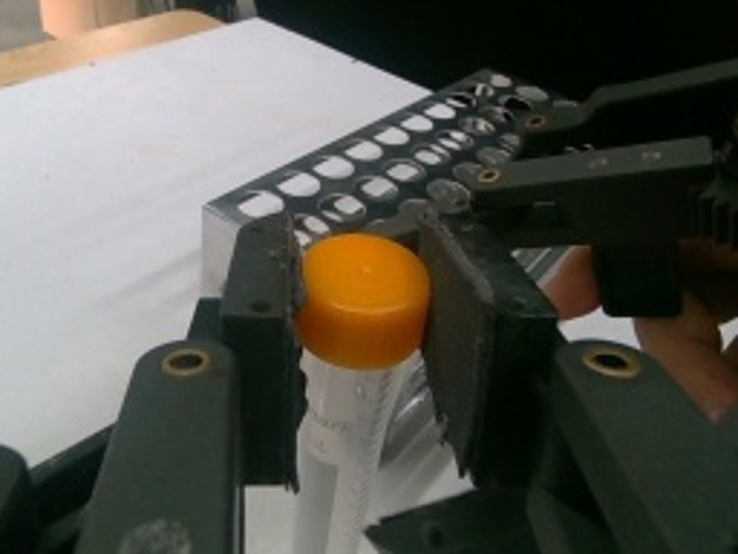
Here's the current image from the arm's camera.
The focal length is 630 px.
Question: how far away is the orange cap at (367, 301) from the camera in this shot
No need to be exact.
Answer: Approximately 4 inches.

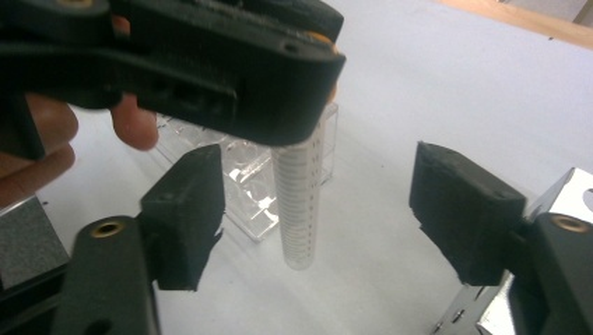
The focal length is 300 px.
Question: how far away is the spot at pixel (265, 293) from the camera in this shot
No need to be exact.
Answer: Approximately 7 inches.

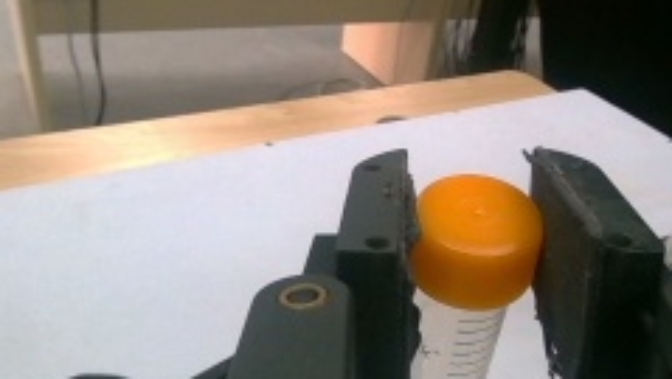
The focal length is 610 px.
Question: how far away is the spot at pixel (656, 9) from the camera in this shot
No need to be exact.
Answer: Approximately 48 inches.

